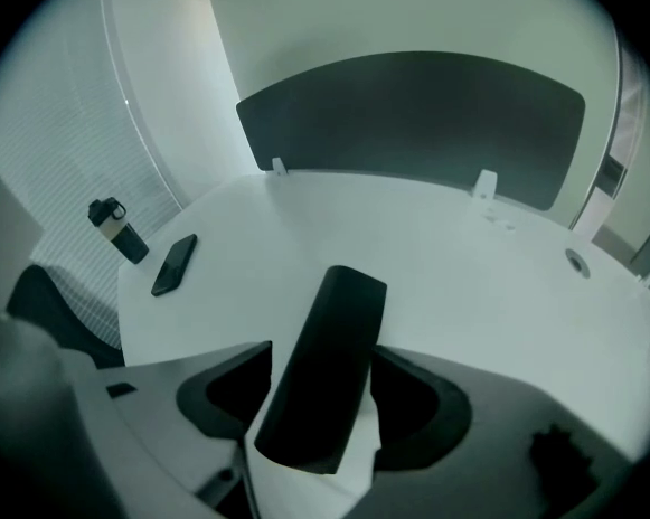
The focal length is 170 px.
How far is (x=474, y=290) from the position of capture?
152 millimetres

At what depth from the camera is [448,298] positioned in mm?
155

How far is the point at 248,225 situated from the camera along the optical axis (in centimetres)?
32.8

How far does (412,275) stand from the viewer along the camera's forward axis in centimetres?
18.2

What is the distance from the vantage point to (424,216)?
24.9 cm

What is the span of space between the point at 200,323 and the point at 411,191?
1.375 ft

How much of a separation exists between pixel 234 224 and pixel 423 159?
1.388 feet

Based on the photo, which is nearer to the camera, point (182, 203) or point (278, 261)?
point (278, 261)

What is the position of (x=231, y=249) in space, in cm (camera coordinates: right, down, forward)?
(-17.0, -1.7, 28.1)

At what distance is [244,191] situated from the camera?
49.1cm

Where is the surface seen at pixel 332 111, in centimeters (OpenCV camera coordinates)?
(1.9, -32.2, 29.8)

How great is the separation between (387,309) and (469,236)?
17.4cm

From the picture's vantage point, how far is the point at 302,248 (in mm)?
246

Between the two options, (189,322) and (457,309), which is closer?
(457,309)

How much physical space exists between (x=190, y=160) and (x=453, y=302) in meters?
0.875

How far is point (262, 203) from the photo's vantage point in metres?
0.392

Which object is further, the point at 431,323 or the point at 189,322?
the point at 189,322
